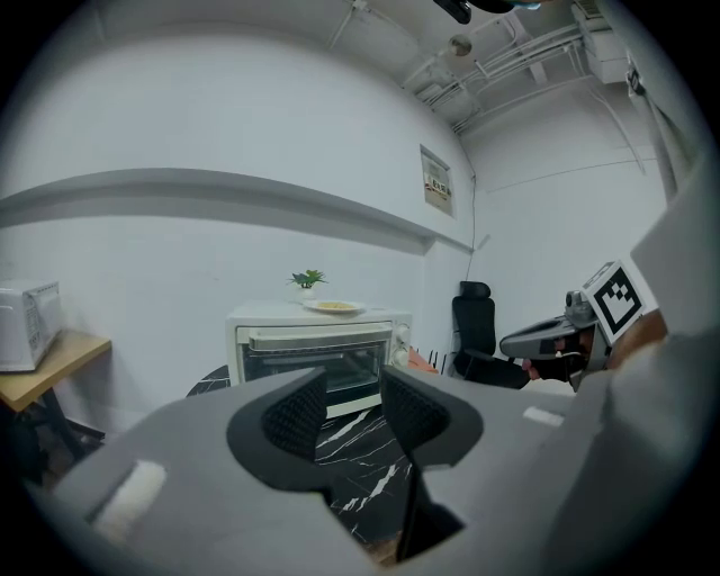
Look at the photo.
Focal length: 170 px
Query: point 233,162 further from lens than point 480,224
Write 1 for yes and 0 for no.
Result: 0
Query: How far is point 410,294 to point 233,162?
Result: Roughly 1.29 metres.
Query: Okay, point 315,165 versus point 408,293: which one's closer to the camera?
Result: Point 315,165.
Query: What's the camera depth reading for point 241,360?
Result: Roughly 0.26 metres.
Query: Need to know if point 462,173 is further from the camera than point 410,294. Write 1 for yes and 0 for no.
Result: 1
